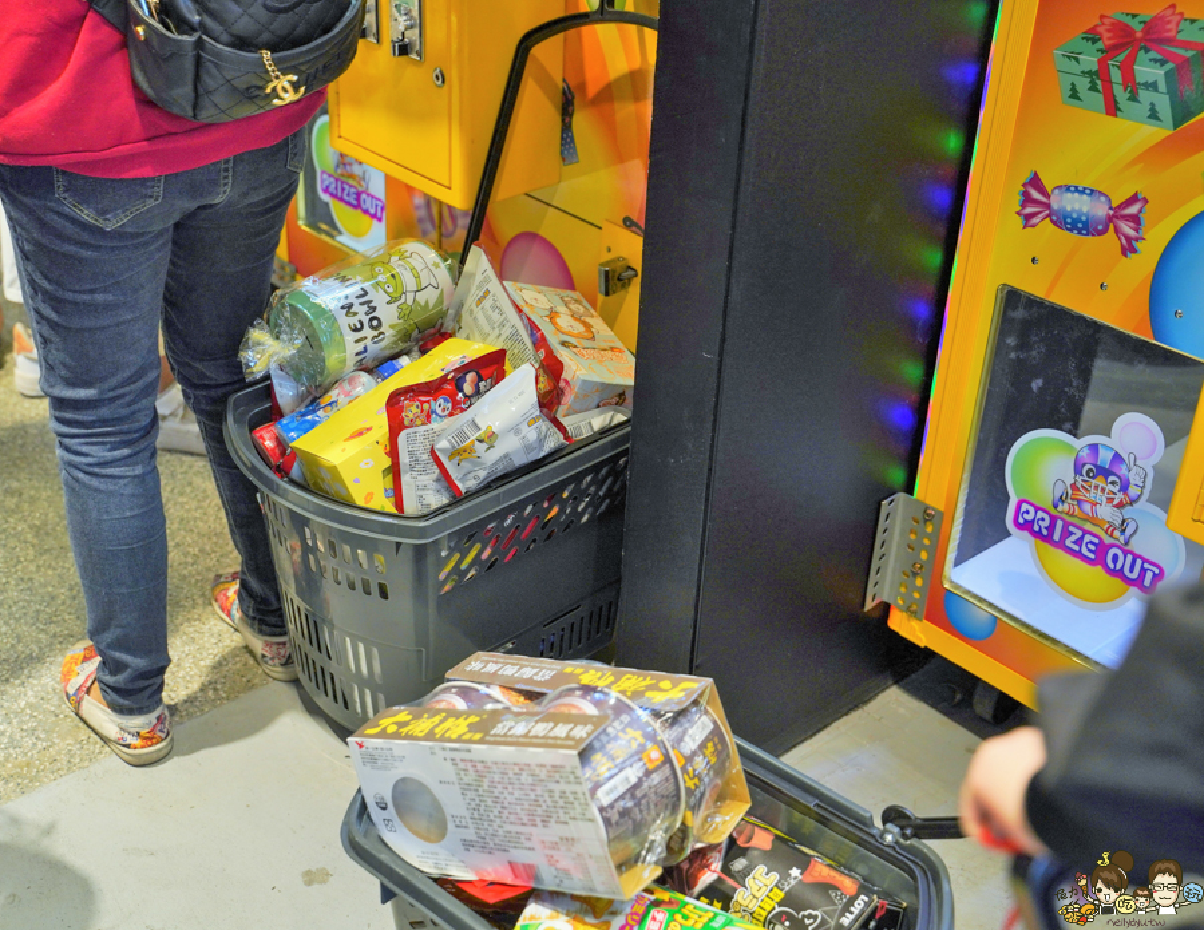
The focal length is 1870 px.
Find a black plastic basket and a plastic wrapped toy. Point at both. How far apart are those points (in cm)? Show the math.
Black plastic basket: pixel (442, 573), depth ~ 222.1 cm
Plastic wrapped toy: pixel (352, 315), depth ~ 235.7 cm
Offset in the image plane ~ 34.1 cm
Depth offset = 235.7 - 222.1 = 13.6 cm
Straight-line distance = sqrt(offset in the image plane**2 + depth offset**2) = sqrt(34.1**2 + 13.6**2) = 36.7 cm
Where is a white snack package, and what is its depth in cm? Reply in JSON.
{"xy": [496, 435], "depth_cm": 221.3}
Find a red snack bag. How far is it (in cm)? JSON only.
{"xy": [426, 423], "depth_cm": 222.4}
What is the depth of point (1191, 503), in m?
2.067
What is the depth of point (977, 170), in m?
2.199
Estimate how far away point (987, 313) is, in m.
2.250
